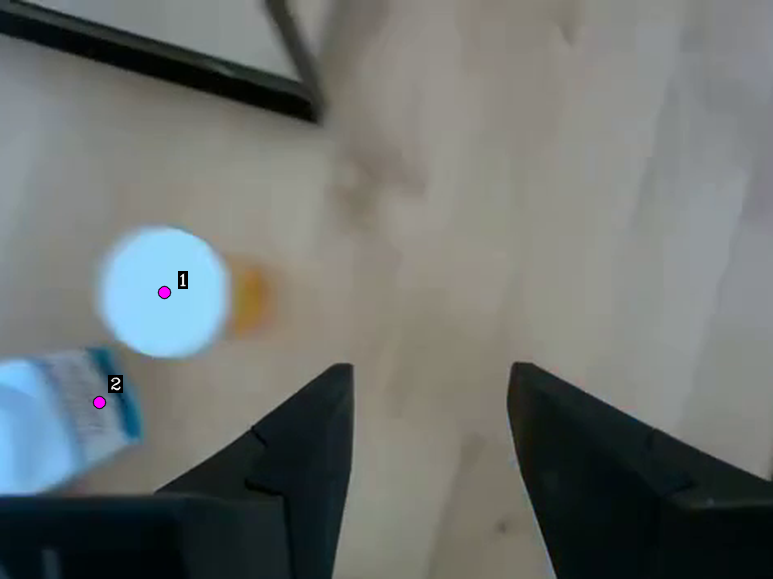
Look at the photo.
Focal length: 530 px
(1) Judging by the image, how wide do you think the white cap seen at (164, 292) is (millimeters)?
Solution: 47 mm
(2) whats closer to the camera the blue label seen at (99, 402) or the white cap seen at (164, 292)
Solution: the white cap
